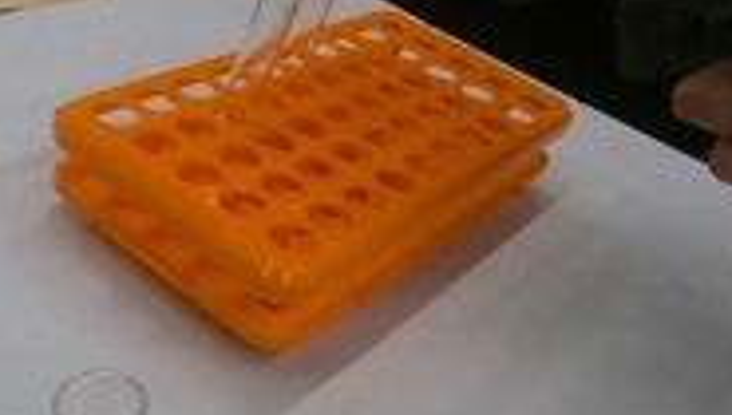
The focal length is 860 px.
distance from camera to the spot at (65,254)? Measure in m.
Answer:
0.322
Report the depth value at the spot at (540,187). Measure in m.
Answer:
0.480
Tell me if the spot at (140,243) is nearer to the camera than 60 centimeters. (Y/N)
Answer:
Y
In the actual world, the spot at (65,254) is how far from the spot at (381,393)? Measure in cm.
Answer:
13.2
